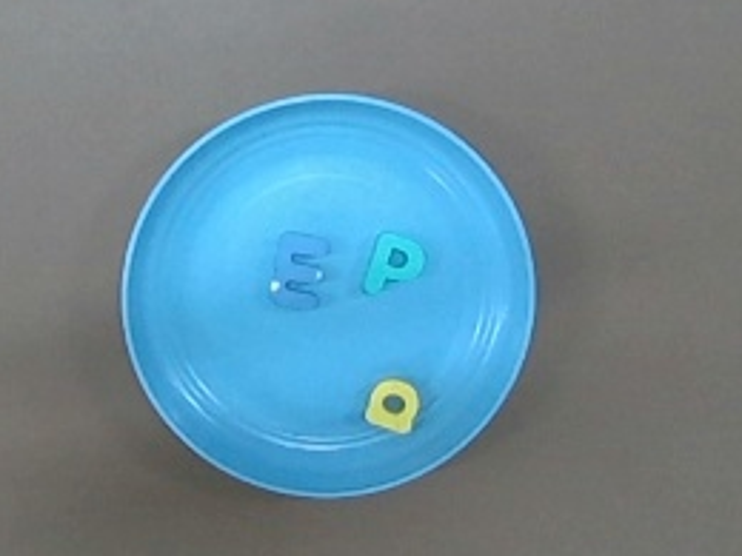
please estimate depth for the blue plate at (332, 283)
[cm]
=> Around 54.4 cm.
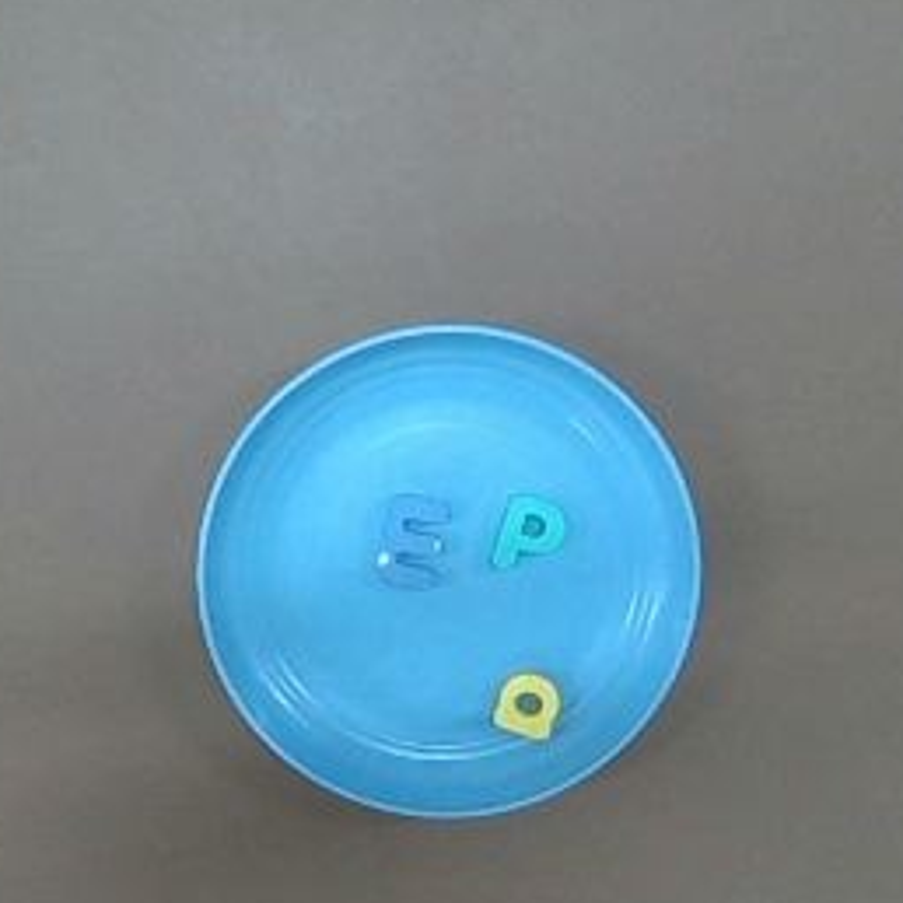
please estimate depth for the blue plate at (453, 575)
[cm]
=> Around 54.9 cm.
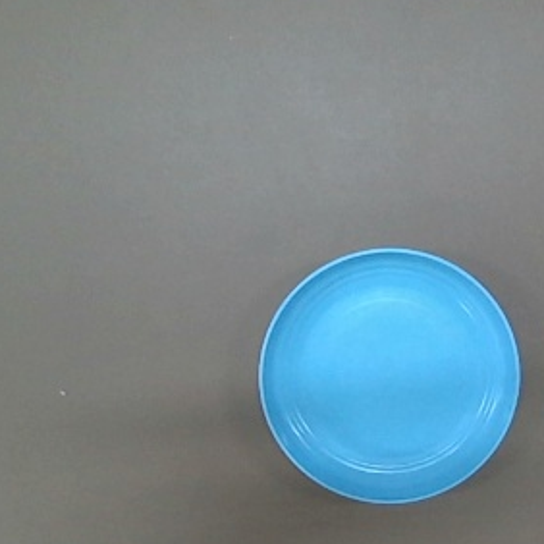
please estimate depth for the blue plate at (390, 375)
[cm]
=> Around 58.3 cm.
